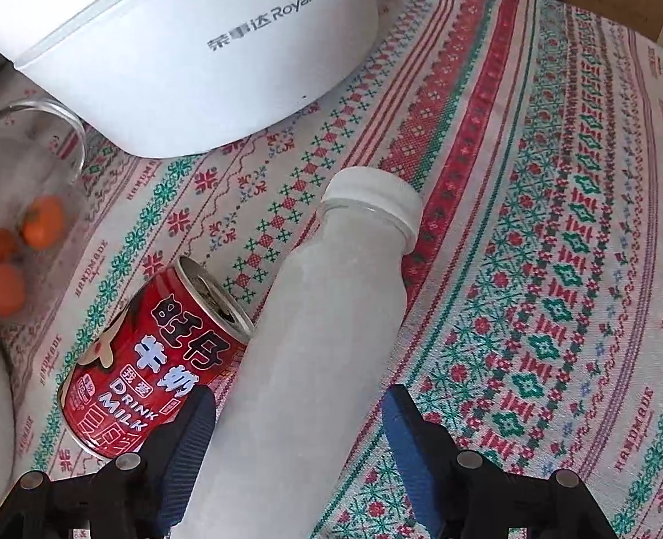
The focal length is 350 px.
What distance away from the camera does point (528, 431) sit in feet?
0.369

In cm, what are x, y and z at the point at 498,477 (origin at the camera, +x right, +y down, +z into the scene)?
(4.0, 4.7, 6.4)

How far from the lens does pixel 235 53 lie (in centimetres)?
12.2

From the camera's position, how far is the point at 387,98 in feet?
0.579

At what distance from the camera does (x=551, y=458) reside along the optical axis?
0.106m

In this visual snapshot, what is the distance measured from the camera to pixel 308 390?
96mm

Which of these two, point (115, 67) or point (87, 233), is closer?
point (115, 67)

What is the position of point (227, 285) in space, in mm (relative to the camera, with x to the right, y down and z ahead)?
(-47, 7, 155)

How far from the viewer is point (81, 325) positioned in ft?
0.547

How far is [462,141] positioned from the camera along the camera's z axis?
15.9 cm

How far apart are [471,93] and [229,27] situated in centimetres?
13.1

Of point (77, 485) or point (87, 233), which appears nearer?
point (77, 485)

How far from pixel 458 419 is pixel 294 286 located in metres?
0.081

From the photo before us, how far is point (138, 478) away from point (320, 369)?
0.058 metres

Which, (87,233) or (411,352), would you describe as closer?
(411,352)

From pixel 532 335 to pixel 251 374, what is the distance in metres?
0.110

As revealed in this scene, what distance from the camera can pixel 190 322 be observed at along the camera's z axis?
0.106 m

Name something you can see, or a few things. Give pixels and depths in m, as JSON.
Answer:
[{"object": "white bottle", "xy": [312, 374], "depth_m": 0.097}]
